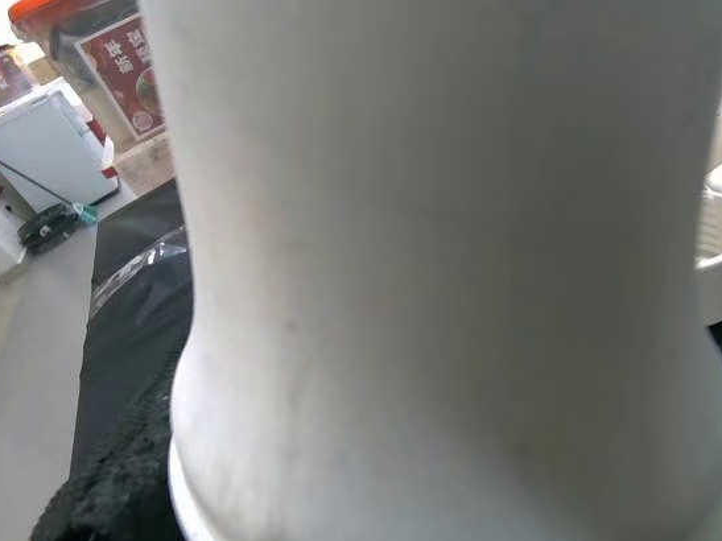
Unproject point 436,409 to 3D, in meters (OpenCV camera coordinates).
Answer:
(0.009, 0.016, 0.063)

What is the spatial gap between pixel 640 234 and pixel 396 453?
0.151 ft

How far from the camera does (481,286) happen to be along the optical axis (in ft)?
0.224

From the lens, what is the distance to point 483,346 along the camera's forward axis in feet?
0.218

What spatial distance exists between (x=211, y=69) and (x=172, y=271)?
1.464 feet

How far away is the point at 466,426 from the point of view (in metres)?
0.062

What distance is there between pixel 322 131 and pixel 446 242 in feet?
0.068

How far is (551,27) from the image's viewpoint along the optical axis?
6.7 centimetres

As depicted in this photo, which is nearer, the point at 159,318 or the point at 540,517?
the point at 540,517

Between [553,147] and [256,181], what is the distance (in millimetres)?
40

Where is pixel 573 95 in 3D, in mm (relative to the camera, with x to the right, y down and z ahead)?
(28, -23, 70)

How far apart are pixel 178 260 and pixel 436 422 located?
47.2 cm

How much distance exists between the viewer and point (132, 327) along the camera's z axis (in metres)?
0.435

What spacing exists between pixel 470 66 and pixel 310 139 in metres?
0.021

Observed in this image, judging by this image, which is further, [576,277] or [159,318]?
[159,318]

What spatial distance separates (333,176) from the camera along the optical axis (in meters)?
0.068

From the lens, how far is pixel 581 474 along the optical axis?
0.060m

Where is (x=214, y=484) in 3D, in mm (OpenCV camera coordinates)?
(-17, 25, 63)

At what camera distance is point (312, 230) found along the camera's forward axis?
0.069m

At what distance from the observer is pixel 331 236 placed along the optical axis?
6.9 centimetres
